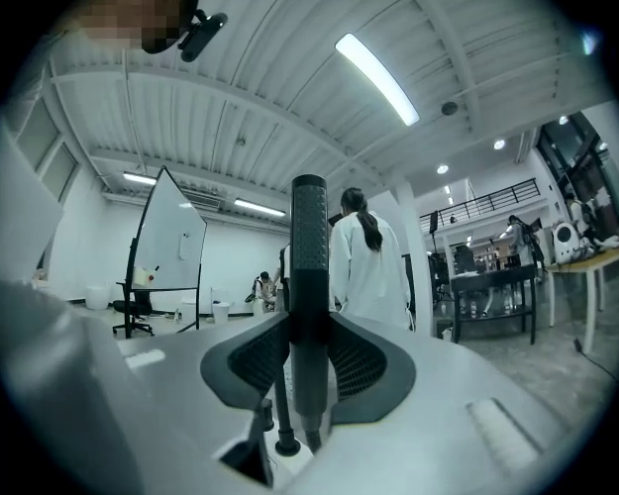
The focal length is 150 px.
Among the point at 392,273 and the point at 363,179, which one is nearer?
the point at 392,273

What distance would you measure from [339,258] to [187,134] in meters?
2.69

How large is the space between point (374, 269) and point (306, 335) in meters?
0.71

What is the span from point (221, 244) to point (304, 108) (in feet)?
11.84

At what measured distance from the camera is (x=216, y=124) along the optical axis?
1460 mm

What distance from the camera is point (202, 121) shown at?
1.36 metres

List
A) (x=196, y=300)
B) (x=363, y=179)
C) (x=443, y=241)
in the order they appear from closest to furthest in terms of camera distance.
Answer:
(x=196, y=300)
(x=363, y=179)
(x=443, y=241)

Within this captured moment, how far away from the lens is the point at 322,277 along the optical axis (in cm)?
10.5

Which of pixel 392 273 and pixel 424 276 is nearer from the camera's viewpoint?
pixel 392 273

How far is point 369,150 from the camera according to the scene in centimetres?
201.5

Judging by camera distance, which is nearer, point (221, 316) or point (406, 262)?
point (406, 262)

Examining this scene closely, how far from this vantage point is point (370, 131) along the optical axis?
1.65 meters

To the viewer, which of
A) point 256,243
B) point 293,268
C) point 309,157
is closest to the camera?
point 293,268

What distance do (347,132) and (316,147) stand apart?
1.678 ft

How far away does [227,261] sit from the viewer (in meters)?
3.71

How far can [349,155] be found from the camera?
1.99 metres

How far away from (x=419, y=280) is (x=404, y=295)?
1516 mm

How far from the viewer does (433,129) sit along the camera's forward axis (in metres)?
1.39

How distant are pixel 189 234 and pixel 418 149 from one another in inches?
135.67

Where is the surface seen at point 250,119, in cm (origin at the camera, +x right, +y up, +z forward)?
(-77.1, 163.3, 147.7)

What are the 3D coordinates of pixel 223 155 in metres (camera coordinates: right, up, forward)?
(-1.430, 1.497, 2.032)

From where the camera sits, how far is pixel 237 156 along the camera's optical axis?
6.874ft

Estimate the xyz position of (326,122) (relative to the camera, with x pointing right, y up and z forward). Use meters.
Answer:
(0.213, 1.616, 1.575)
